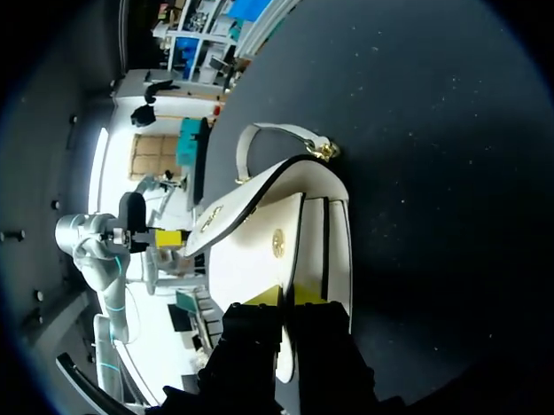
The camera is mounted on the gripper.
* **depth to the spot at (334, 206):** 12 cm
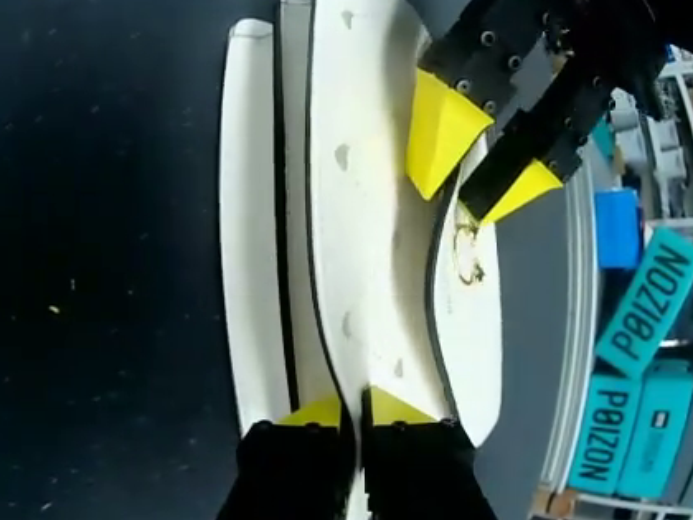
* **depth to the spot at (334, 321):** 9 cm
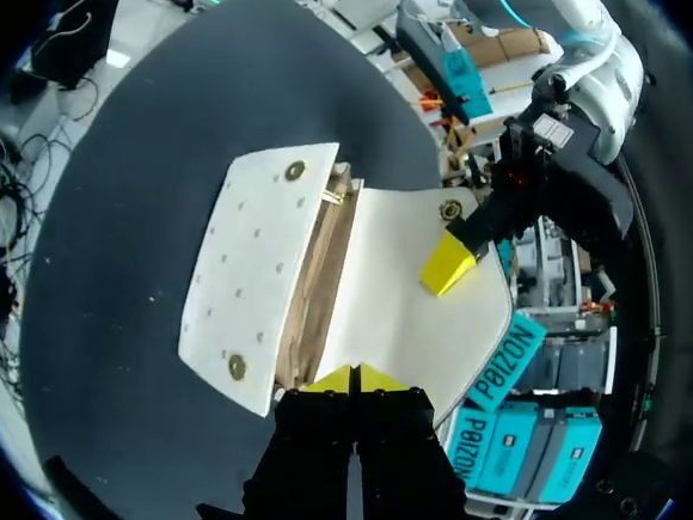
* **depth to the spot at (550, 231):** 203 cm
